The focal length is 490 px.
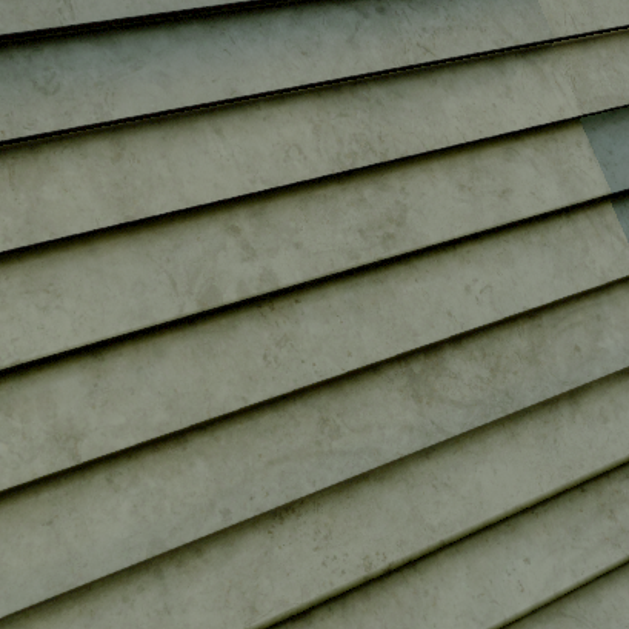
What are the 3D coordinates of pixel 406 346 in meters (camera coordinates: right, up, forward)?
(0.25, -0.09, 1.26)

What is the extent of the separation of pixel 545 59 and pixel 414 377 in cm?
107

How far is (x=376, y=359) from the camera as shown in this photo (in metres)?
1.25

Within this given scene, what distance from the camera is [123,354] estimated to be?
1.20m

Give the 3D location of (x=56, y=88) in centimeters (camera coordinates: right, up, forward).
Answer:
(-60, 52, 132)

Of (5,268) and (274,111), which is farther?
(274,111)

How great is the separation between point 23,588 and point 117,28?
133 cm

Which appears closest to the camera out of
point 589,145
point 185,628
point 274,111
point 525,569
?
point 185,628

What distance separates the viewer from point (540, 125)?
1460 mm

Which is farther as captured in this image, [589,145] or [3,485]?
[589,145]

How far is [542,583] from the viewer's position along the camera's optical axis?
1.17 meters

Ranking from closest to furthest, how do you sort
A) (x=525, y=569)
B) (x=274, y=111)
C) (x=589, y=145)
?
(x=525, y=569)
(x=274, y=111)
(x=589, y=145)

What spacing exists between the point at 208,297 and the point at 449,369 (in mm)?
642

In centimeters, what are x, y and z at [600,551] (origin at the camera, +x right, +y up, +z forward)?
(78, -65, 120)

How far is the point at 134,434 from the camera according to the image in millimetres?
1151

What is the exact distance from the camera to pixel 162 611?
3.54ft

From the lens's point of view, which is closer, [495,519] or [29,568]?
[29,568]

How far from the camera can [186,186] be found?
51.0 inches

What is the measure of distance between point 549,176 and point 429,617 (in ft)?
4.16

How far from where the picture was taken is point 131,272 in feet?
4.06

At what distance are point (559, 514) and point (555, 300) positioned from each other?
600mm

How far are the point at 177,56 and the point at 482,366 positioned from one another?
44.0 inches

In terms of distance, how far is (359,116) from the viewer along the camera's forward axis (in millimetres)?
1400
